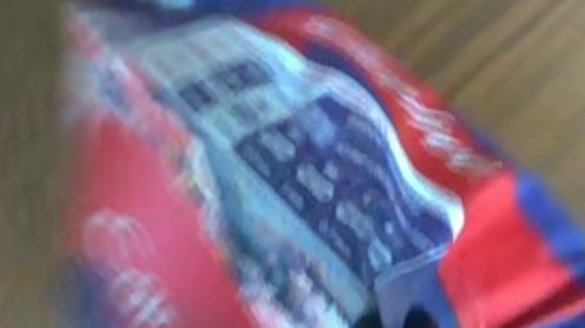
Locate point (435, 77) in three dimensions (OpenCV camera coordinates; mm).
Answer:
(43, -26, 205)

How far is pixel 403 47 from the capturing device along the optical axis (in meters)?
0.207

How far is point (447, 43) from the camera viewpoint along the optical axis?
0.664 feet

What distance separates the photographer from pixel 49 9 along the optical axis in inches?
9.49

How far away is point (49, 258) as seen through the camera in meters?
0.259

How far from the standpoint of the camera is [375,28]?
0.683 feet

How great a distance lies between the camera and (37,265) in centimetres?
26.1

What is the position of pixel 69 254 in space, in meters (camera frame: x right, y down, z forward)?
(-0.075, 0.030, 0.256)

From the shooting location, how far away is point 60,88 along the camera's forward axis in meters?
0.245

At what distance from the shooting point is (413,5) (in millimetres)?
203

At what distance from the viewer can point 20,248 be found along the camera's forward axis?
0.860 feet
